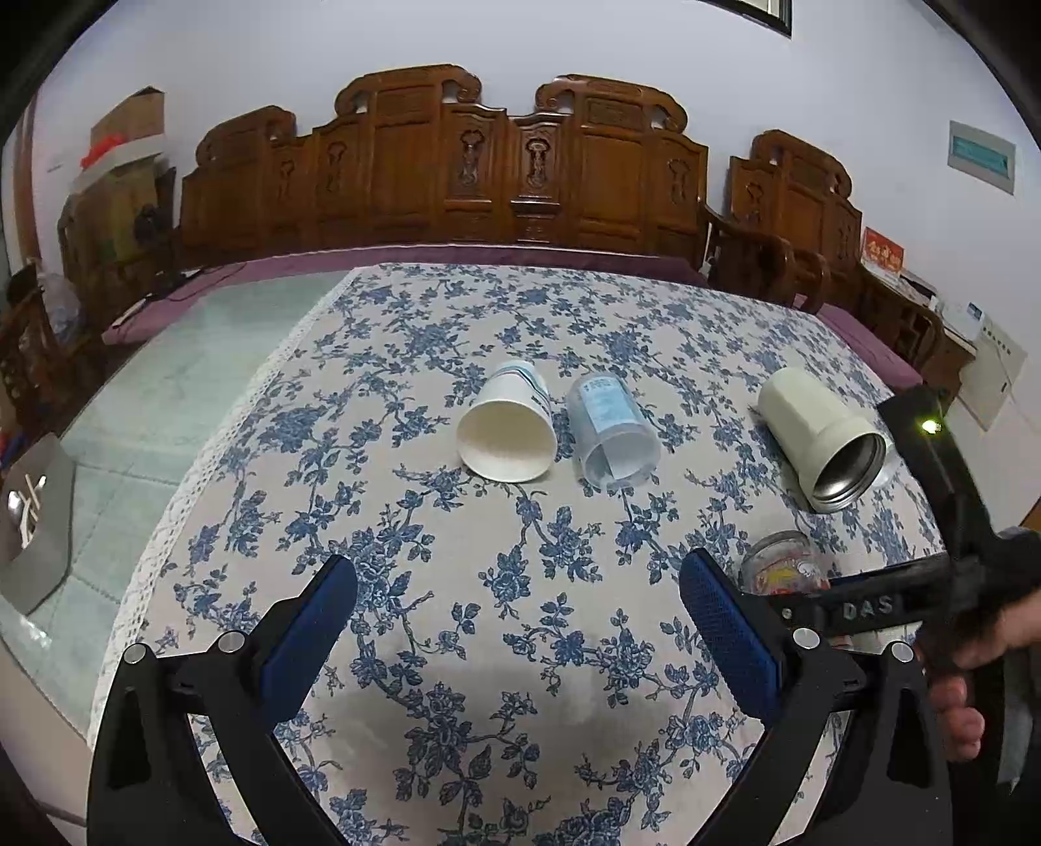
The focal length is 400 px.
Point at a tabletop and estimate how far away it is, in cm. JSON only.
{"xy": [416, 651], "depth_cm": 19.6}
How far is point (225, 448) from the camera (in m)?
0.297
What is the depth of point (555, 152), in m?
1.061
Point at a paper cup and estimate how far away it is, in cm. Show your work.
Location: (507, 429)
Endpoints: (455, 432), (551, 416)
Size in pixels = √((551 − 455)² + (432 − 416)²) = 97 px
Physical size ≈ 6.7 cm
Depth = focal length × physical size ÷ size in pixels = 400 × 6.7 ÷ 97 = 27.6 cm
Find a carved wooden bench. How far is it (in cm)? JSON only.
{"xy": [448, 168], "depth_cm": 108.7}
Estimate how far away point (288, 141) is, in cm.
97.6
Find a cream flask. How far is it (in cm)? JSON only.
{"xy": [820, 435], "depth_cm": 26.1}
